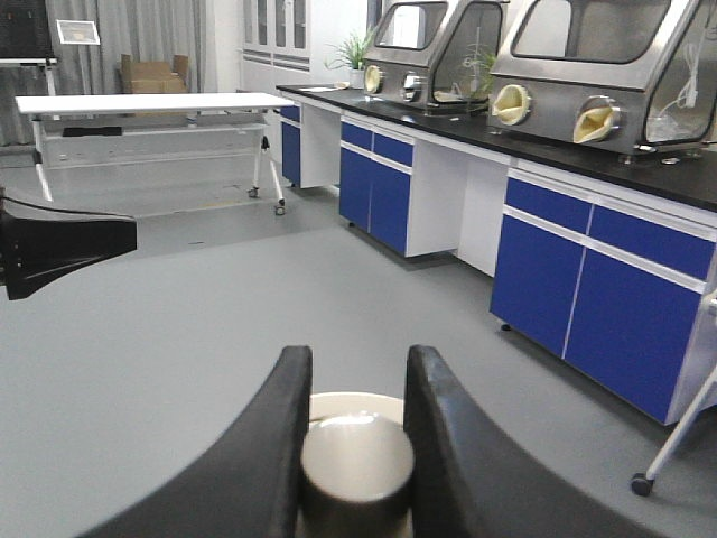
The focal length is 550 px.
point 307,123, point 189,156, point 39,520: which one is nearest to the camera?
point 39,520

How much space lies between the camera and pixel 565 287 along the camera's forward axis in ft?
6.146

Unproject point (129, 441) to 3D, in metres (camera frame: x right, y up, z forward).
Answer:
(-0.657, -0.550, 1.617)

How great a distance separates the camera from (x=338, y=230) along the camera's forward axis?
3.341 meters

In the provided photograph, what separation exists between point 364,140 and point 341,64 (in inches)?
56.48

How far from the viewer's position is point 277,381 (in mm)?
105

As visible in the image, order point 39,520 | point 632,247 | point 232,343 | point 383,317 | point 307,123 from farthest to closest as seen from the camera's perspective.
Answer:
point 307,123, point 383,317, point 232,343, point 632,247, point 39,520

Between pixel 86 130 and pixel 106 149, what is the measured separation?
0.152 meters

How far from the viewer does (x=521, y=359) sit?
2118 millimetres

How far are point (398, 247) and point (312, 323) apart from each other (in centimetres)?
71.9

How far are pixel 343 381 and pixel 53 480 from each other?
89.0cm

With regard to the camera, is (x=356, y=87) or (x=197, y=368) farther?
(x=356, y=87)

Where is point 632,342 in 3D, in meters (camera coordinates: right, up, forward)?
(0.835, -0.274, 1.677)

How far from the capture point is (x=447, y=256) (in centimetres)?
302.3

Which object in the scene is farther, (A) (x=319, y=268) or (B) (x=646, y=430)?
(A) (x=319, y=268)

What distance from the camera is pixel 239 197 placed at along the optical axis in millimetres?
3842

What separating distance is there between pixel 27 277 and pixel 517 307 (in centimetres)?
195.3

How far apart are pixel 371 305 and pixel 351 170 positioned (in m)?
0.957

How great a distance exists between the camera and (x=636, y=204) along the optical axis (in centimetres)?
159.7

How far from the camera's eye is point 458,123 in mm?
2494

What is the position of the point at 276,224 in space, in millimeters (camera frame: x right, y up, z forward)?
(-495, 168, 3426)

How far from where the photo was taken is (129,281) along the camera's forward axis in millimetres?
2656

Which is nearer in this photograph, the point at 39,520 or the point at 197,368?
the point at 39,520
